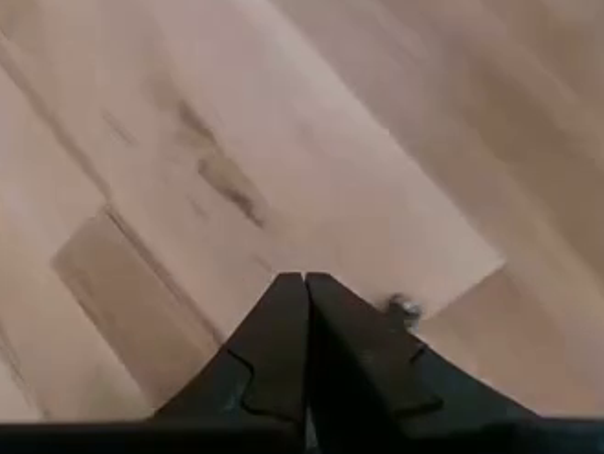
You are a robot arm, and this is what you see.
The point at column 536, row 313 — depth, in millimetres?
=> Roughly 177 millimetres
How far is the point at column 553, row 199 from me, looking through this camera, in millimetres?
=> Roughly 171 millimetres
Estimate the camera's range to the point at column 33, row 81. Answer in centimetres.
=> Roughly 21.9 centimetres
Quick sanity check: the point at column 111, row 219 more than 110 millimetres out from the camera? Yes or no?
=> Yes
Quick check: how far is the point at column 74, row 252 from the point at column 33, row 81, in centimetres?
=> Roughly 6.8 centimetres
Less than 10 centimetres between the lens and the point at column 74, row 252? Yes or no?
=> No
